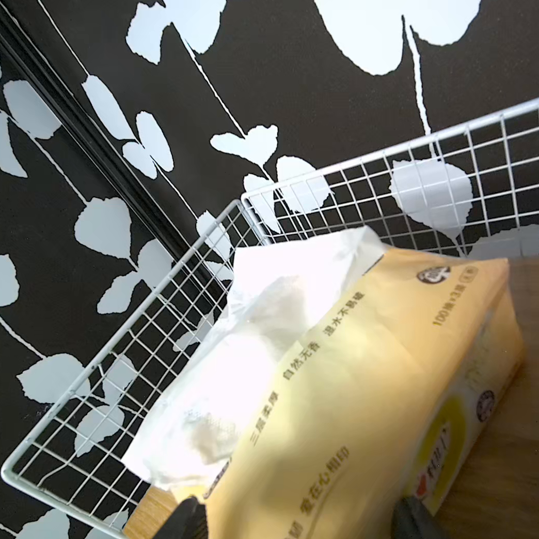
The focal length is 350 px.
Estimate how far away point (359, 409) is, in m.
0.10
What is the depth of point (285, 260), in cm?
17.2
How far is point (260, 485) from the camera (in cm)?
9.1
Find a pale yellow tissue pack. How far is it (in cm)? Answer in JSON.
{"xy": [390, 383], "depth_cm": 9.9}
